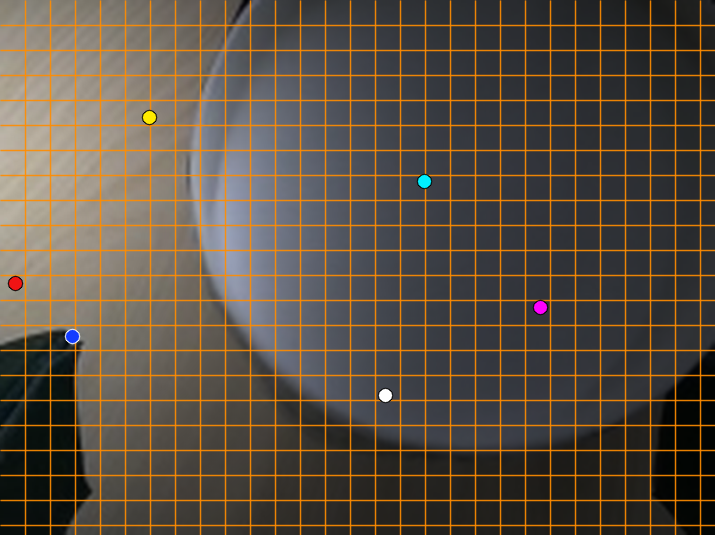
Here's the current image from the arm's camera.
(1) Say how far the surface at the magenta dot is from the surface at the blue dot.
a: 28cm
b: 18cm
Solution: b
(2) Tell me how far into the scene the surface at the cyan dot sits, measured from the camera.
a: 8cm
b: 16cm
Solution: a
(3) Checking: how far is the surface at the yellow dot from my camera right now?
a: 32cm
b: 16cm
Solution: a
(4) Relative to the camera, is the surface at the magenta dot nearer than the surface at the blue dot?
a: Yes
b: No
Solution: a
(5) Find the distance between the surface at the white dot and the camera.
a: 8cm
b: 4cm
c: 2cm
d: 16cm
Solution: a
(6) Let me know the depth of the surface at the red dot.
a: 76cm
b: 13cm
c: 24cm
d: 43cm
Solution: c
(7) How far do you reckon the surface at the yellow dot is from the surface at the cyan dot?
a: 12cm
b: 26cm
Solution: b
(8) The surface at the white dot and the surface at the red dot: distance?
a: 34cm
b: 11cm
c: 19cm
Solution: c
